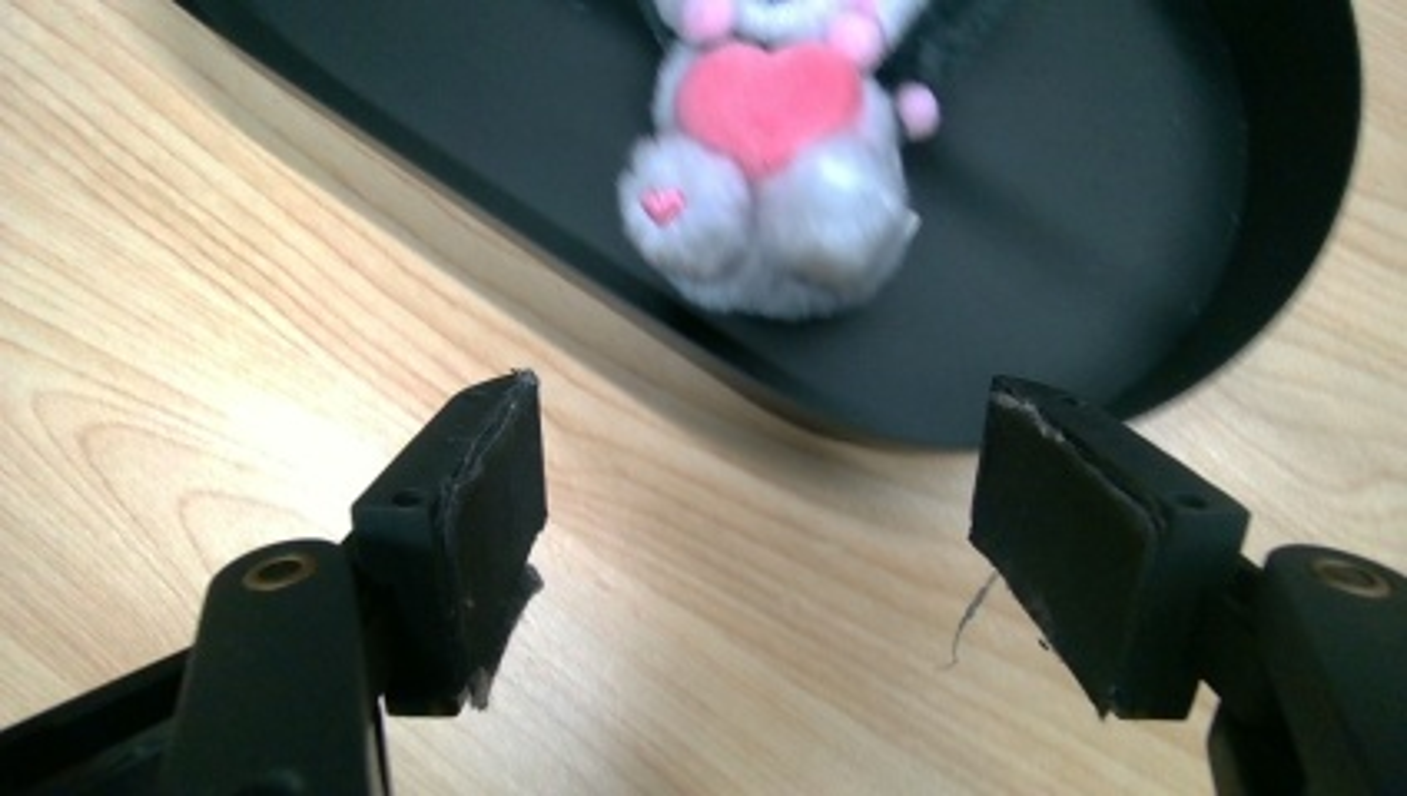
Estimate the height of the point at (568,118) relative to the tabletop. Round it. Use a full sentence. The point at (568,118) is 0 cm above the tabletop.
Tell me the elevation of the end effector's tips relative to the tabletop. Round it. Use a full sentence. The tool tip's height over the tabletop is 5 cm.
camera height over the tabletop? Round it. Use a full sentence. The lens's height over the tabletop is 17 cm.
